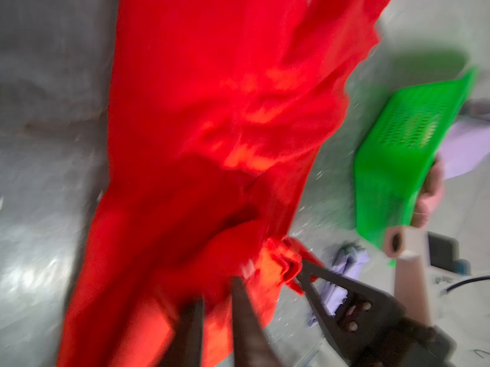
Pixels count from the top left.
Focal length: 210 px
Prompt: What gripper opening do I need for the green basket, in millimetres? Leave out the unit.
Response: 109

